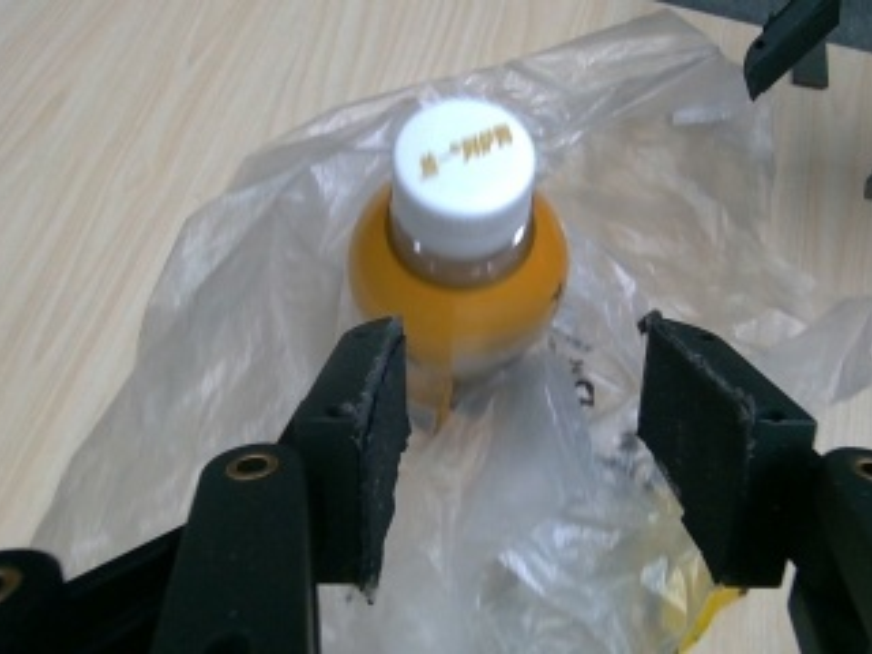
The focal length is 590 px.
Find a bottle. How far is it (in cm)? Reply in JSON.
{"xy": [459, 241], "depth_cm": 12.3}
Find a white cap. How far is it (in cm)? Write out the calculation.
Location: (464, 145)
Endpoints: (459, 260), (467, 99)
Apparent size = √((467 - 459)² + (260 - 99)²) = 161 px
True size ≈ 3.3 cm
Distance = focal length · true size / apparent size = 590 · 3.3 / 161 = 12.1 cm
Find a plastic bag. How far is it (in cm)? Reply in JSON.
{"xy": [543, 562], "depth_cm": 17.8}
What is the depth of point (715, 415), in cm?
7.9
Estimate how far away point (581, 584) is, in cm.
17.9
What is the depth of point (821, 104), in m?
0.340
